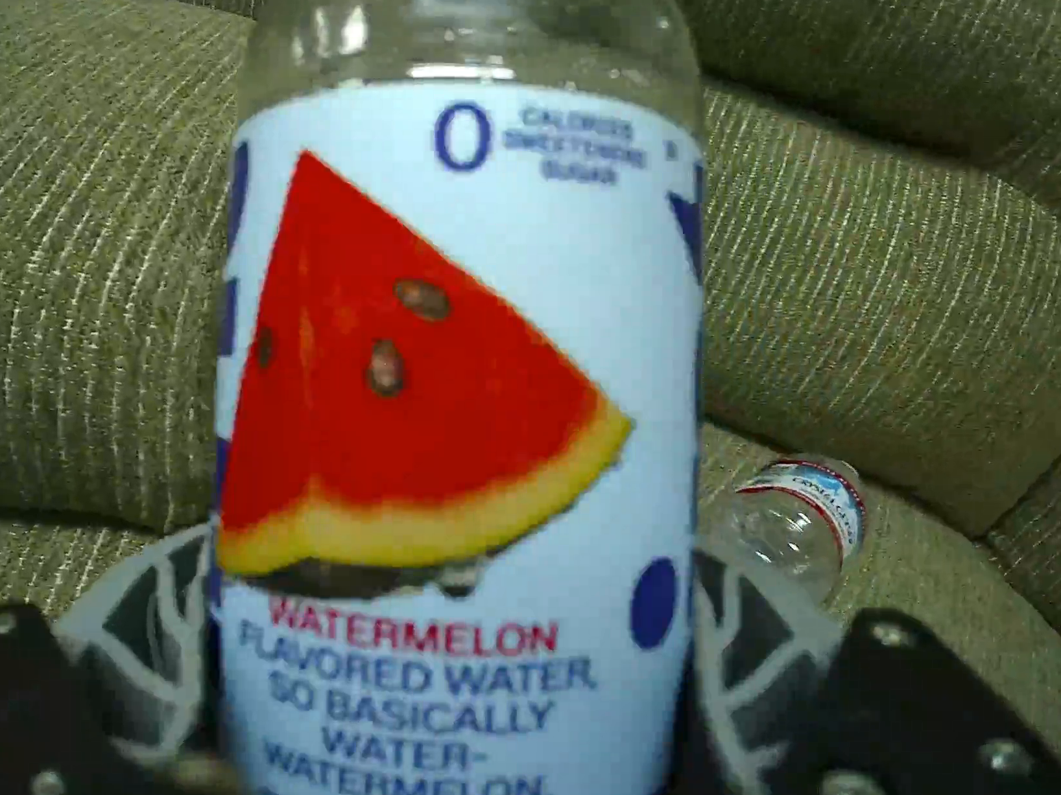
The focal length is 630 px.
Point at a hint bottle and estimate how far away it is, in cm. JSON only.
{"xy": [455, 434], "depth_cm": 6.2}
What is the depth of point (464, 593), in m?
0.06
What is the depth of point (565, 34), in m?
0.07
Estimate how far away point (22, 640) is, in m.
0.06
